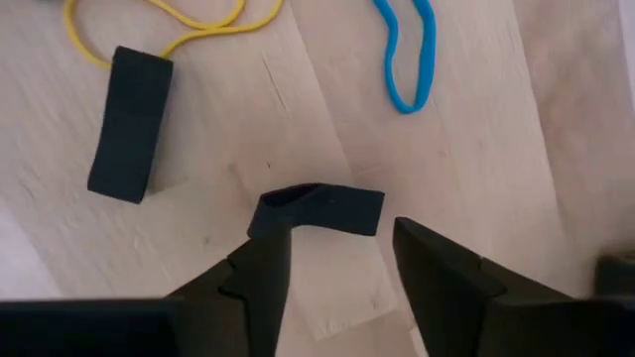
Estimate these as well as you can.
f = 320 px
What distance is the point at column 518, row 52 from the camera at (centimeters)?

14.5 cm.

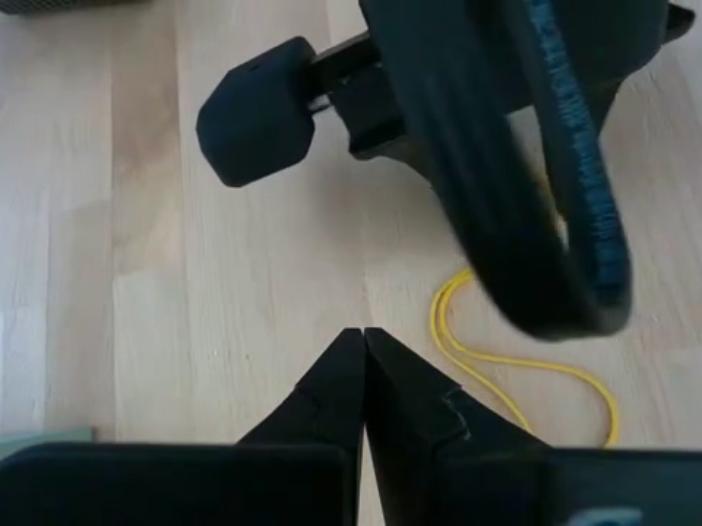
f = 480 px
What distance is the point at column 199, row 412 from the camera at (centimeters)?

22.3 cm.

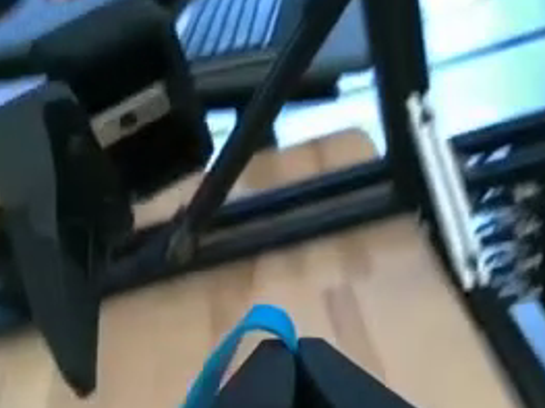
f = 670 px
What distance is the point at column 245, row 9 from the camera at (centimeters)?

88.5 cm.

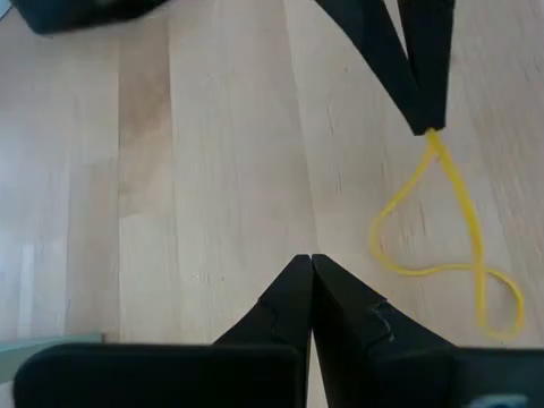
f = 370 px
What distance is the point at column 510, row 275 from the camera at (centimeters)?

17.7 cm.

